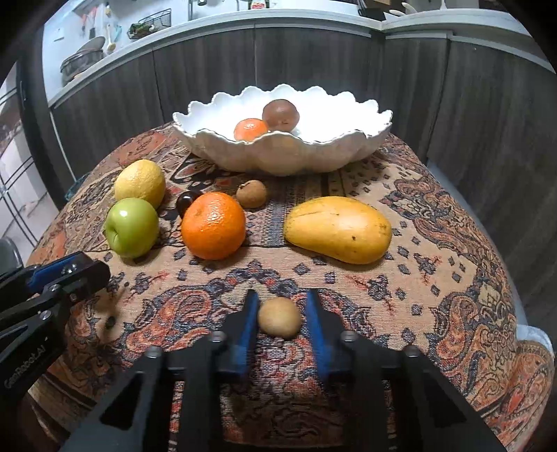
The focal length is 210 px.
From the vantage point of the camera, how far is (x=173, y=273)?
0.14 m

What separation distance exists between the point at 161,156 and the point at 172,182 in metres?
0.10

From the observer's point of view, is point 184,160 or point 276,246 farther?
point 184,160

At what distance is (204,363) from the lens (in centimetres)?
6.1

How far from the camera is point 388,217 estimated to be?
0.18 meters

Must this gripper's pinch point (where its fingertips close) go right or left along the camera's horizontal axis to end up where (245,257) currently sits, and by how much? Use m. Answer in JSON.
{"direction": "left", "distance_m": 0.027}

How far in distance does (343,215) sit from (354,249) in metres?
0.02

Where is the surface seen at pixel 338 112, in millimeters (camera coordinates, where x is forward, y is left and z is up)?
(301, -93, 208)

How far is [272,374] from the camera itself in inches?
3.80

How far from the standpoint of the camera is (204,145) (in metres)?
0.17

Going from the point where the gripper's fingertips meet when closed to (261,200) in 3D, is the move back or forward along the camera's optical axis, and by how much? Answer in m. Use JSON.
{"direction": "forward", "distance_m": 0.053}

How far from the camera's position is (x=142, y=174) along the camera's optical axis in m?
0.16

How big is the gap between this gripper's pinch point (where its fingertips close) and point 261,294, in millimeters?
14

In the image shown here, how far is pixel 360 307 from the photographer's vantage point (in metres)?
0.12

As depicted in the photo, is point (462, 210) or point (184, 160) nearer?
point (462, 210)

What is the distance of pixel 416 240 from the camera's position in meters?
0.16

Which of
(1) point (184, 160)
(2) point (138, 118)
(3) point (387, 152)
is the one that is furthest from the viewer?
(2) point (138, 118)

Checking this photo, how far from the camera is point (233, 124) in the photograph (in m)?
0.31

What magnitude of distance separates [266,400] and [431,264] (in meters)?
0.15

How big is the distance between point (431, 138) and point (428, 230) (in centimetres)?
36.3

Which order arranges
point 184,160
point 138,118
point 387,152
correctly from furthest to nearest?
point 138,118
point 387,152
point 184,160

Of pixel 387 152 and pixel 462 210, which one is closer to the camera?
pixel 462 210

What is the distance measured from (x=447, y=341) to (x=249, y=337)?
126 mm

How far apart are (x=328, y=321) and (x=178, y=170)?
0.25 meters

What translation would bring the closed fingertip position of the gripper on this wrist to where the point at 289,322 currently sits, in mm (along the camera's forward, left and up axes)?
(-24, -3, -6)

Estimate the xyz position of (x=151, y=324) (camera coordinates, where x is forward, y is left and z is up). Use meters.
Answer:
(0.111, 0.083, -0.055)

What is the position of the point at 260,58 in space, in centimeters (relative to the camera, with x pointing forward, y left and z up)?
(53.8, 7.1, 61.6)
